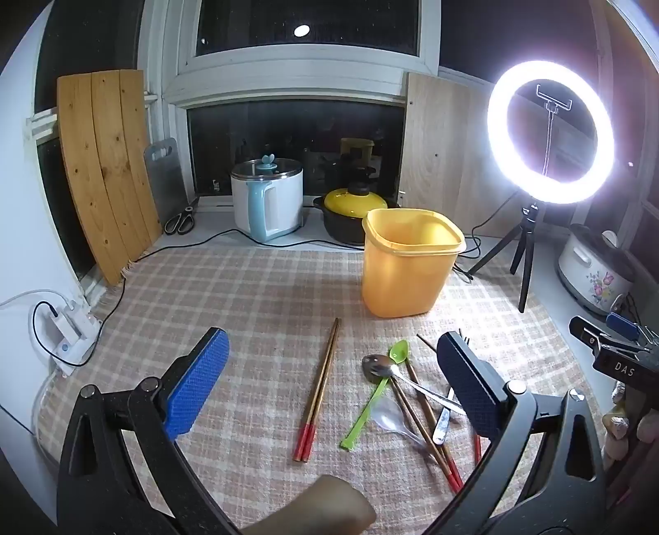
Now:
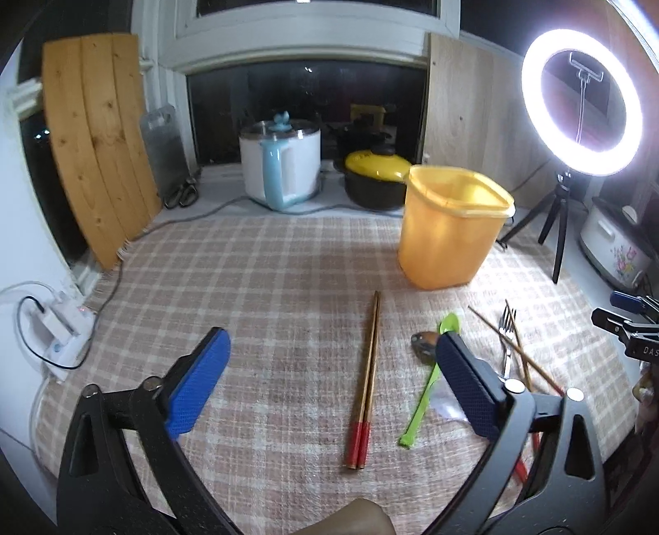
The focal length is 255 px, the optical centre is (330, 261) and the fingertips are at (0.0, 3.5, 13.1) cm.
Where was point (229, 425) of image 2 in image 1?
[204, 417]
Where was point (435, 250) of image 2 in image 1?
[386, 285]
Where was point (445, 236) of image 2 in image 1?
[394, 274]
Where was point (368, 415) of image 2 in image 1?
[315, 419]
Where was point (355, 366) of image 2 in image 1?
[310, 379]
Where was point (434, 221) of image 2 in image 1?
[383, 260]
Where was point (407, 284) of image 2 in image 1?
[366, 313]
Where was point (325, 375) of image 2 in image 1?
[284, 384]
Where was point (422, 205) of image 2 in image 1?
[373, 246]
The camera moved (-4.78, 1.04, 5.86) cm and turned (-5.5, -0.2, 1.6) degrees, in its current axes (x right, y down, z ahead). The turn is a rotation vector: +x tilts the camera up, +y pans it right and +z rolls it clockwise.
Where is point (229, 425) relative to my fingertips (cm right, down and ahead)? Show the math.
In image 1: (204, 417)
Lens distortion: too large to triangulate
Depth by eye ≈ 19.4 cm
Right of the camera ≈ -9.7 cm
Down from the camera ≈ 15.7 cm
From the fingertips = (right, down, depth) - fingertips = (-9.7, 15.7, 19.4) - (0.0, 3.5, 13.1) = (-9.7, 12.2, 6.3) cm
Between the fingers? no
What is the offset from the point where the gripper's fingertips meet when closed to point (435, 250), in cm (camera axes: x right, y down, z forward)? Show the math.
In image 1: (386, 285)
Lens distortion: too large to triangulate
Depth by eye ≈ 29.0 cm
Right of the camera ≈ 12.8 cm
Down from the camera ≈ -1.4 cm
From the fingertips = (right, down, depth) - fingertips = (12.8, -1.4, 29.0) - (0.0, 3.5, 13.1) = (12.8, -4.9, 15.9) cm
Between the fingers? no
